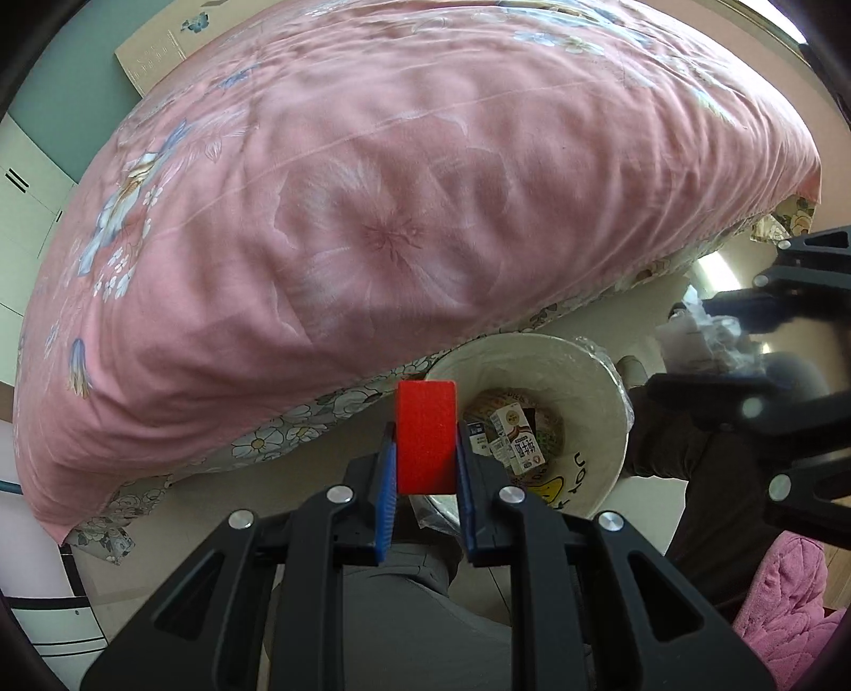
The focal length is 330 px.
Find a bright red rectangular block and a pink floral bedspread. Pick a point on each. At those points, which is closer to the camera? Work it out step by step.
Bright red rectangular block: at (426, 423), depth ≈ 10.9 cm
Pink floral bedspread: at (347, 190), depth ≈ 15.7 cm
Comparison: 10.9 < 15.7
Answer: bright red rectangular block
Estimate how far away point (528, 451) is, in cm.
52.1
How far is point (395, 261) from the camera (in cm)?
17.5
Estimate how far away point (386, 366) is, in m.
0.25
